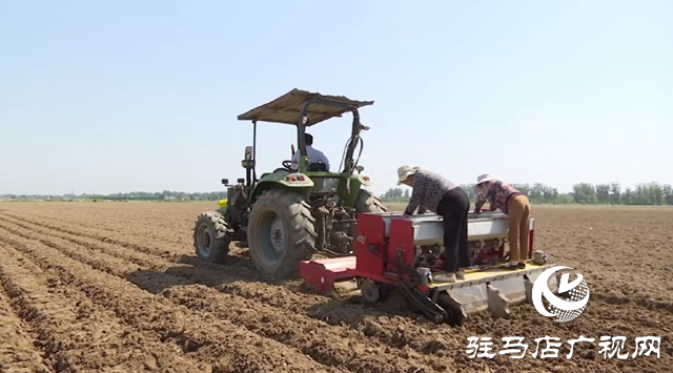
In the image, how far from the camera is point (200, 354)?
12.4ft

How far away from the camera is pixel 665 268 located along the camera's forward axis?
8805 mm

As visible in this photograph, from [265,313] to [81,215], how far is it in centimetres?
2121

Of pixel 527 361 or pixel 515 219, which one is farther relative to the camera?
pixel 515 219

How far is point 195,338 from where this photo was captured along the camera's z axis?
13.2 ft

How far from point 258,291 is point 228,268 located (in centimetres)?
196

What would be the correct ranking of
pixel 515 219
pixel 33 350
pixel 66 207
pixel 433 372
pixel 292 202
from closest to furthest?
pixel 433 372 < pixel 33 350 < pixel 515 219 < pixel 292 202 < pixel 66 207

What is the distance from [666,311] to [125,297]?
19.0 feet

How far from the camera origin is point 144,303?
5281 mm

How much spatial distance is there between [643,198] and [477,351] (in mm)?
87288

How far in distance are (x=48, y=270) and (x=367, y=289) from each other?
17.3ft

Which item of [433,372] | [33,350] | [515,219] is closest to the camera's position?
[433,372]

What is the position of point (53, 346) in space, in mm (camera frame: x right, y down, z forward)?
(-2255, 1272, 4027)

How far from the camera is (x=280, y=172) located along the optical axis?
6.99 metres

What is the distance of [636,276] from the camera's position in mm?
7594

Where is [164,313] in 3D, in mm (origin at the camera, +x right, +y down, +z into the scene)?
(-1655, 1225, 4871)

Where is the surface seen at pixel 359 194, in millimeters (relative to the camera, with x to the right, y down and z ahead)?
(329, 122, 7363)

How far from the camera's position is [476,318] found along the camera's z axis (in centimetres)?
443

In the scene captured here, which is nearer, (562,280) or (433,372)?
(433,372)

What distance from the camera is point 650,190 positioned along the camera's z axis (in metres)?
79.8

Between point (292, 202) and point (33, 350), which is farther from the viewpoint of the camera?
point (292, 202)

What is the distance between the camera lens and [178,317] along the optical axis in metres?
4.67

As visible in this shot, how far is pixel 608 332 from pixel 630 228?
18.6m
